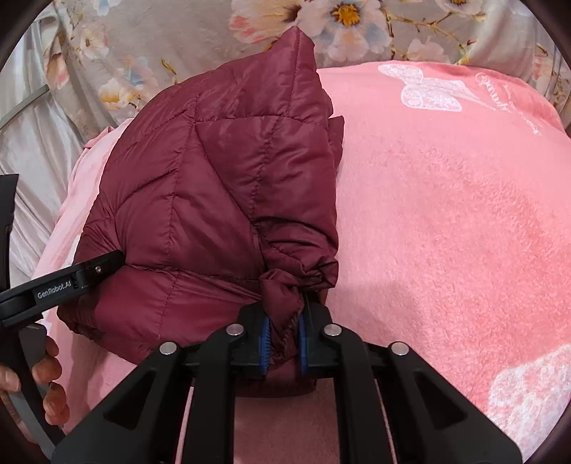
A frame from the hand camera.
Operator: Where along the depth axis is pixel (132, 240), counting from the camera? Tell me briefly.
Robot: Close to 119 millimeters.
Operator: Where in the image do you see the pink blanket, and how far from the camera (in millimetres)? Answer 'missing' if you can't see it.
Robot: (445, 213), 126 millimeters
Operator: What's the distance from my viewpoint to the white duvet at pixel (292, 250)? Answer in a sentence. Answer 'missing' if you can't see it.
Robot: missing
